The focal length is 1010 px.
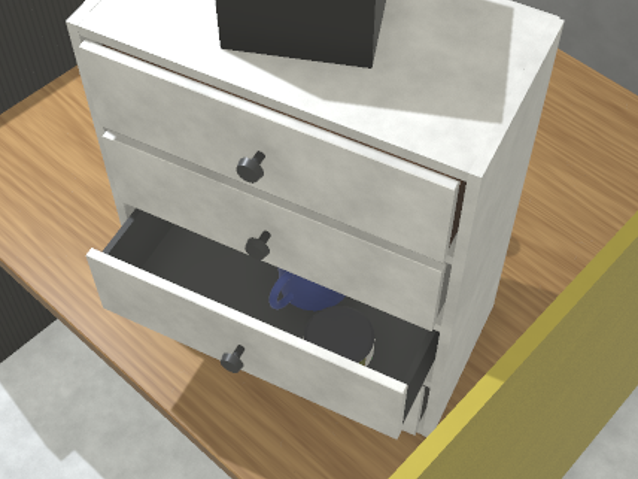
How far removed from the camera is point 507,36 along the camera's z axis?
99.5cm

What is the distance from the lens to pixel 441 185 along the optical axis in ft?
2.968

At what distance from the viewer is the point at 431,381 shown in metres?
1.209

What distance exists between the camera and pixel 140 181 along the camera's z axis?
1.150 metres

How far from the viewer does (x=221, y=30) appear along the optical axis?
3.163 feet

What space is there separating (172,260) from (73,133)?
1.411 feet

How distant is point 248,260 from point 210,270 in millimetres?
49

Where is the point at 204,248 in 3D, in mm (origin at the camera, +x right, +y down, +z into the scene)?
(-148, 12, 1327)

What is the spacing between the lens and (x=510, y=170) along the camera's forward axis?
105.7cm

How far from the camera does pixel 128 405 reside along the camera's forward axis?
2.139 meters

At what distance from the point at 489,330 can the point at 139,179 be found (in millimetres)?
555

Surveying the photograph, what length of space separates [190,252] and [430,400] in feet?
1.187

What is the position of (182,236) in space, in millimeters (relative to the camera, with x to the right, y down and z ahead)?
(-178, -4, 1339)

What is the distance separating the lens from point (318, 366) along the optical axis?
1121mm

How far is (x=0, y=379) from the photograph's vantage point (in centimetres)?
217.7

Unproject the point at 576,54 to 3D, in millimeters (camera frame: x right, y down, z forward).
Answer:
(494, -355, 1920)
